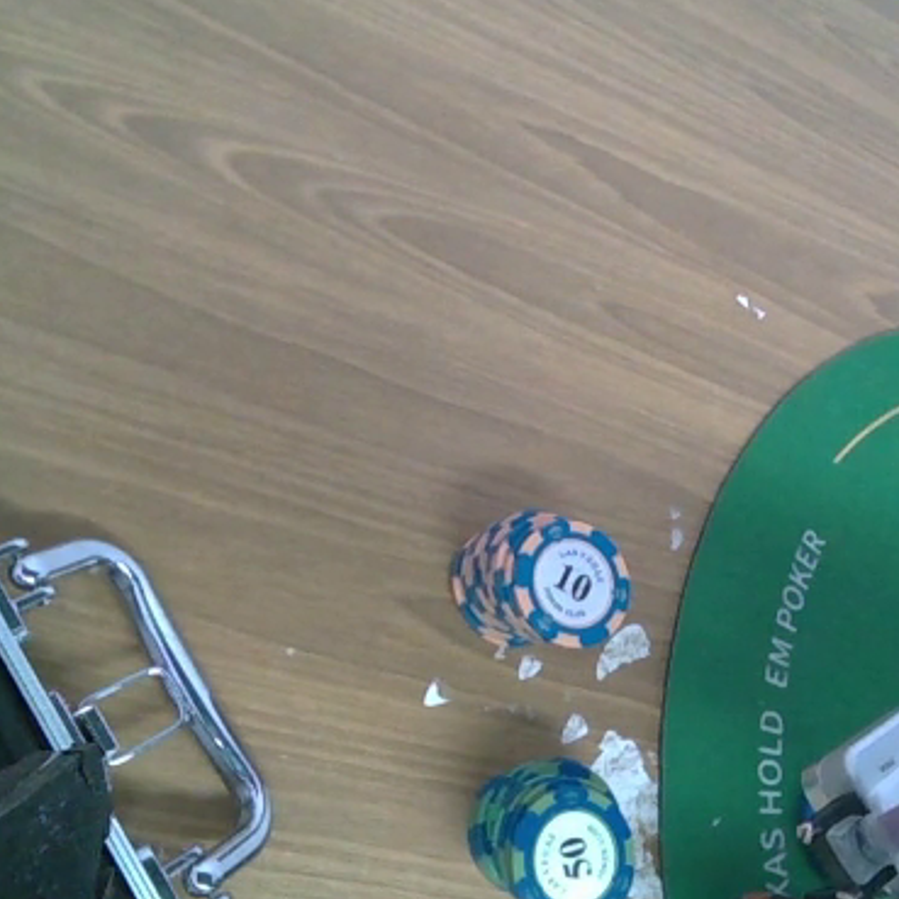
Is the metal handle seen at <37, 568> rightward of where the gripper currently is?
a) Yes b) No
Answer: b
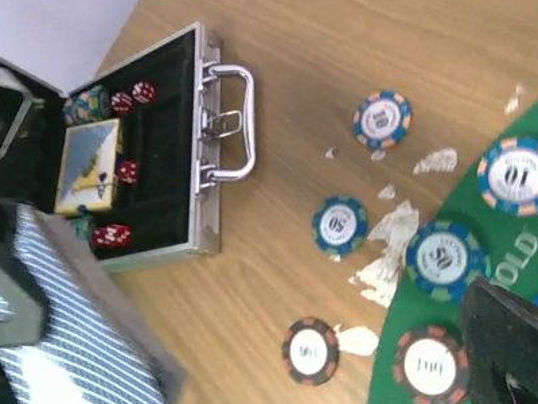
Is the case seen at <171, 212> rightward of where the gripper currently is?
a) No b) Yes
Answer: a
